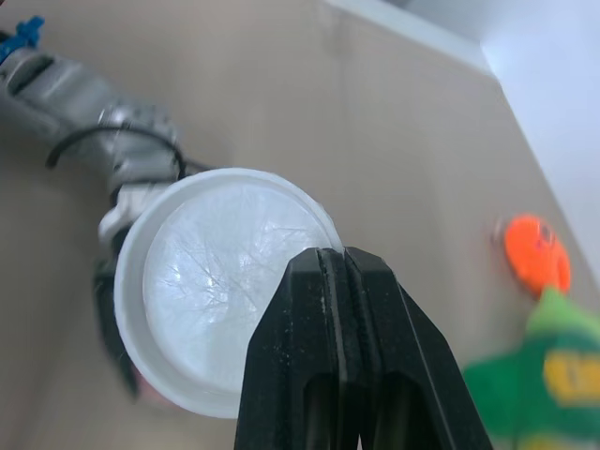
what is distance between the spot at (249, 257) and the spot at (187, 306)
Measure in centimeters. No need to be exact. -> 2
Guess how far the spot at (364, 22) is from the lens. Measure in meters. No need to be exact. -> 0.62
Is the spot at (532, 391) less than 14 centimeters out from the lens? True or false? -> False.
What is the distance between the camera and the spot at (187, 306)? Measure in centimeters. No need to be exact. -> 11
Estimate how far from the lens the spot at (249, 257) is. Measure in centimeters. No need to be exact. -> 11
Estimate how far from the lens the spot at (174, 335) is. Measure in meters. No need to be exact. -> 0.11
